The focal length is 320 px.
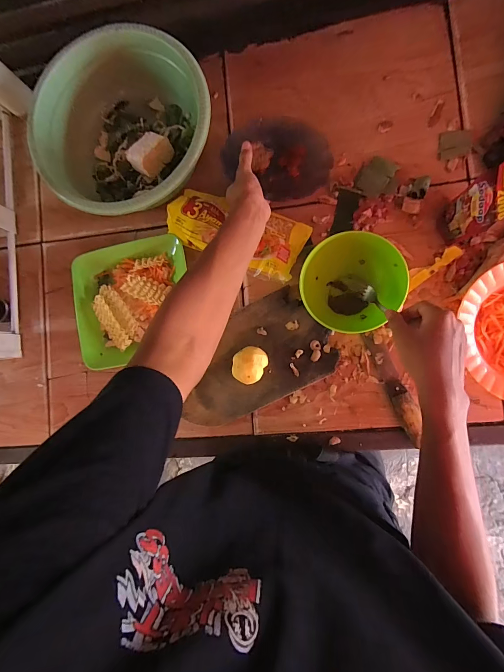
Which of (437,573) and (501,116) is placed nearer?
(437,573)

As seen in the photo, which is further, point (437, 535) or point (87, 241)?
point (87, 241)

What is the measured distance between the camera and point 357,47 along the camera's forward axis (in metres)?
0.569

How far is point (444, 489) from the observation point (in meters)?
0.333

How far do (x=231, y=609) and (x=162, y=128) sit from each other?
0.717 meters

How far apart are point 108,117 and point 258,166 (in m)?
0.327

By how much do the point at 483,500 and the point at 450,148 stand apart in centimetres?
138.7

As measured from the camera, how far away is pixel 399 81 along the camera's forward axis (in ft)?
1.817

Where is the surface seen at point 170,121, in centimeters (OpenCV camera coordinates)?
(-15.3, -40.3, 59.3)

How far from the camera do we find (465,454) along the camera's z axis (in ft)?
1.088

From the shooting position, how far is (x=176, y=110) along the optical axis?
595mm

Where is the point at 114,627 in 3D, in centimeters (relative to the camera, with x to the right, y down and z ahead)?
(-6.6, 14.0, 15.2)

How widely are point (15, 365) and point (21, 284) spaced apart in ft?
0.537

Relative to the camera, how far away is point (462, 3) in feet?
1.775

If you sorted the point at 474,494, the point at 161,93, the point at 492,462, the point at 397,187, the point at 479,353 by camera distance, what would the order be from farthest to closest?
the point at 492,462
the point at 161,93
the point at 397,187
the point at 479,353
the point at 474,494

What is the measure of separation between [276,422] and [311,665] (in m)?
0.377

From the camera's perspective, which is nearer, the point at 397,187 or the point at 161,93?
the point at 397,187

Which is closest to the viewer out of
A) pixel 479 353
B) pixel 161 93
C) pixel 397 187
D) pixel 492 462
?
pixel 479 353

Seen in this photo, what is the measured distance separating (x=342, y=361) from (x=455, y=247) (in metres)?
0.258

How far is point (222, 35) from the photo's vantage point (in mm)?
613

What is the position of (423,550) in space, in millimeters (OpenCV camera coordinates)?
(188, 234, 344)

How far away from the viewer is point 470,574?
1.009 feet

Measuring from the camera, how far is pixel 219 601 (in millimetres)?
192
